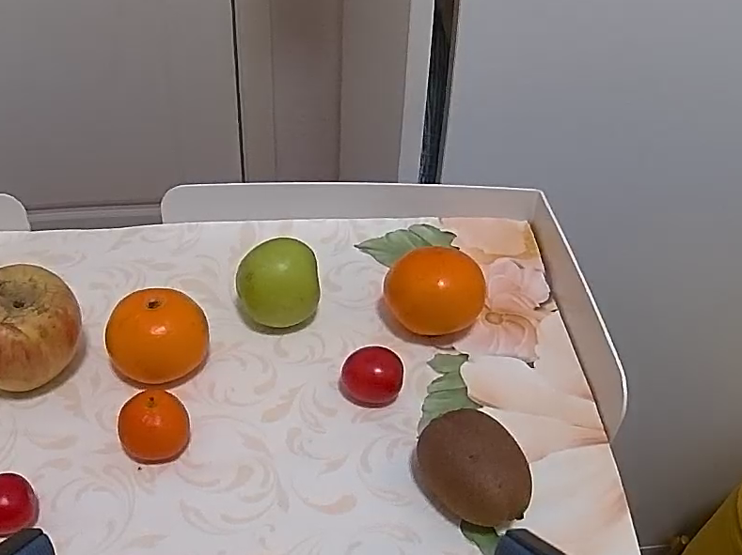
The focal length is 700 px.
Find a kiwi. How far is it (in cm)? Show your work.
Position in the image: (473, 468)
Endpoints: (439, 506), (510, 434)
Span in pixels = √((510 - 439)² + (506 - 434)²) = 101 px
Physical span ≈ 5.0 cm
Depth = focal length × physical span / span in pixels = 700 × 5.0 / 101 = 34.7 cm
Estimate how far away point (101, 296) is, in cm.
46.3
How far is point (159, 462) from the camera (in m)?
0.365
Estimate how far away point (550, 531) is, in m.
0.323
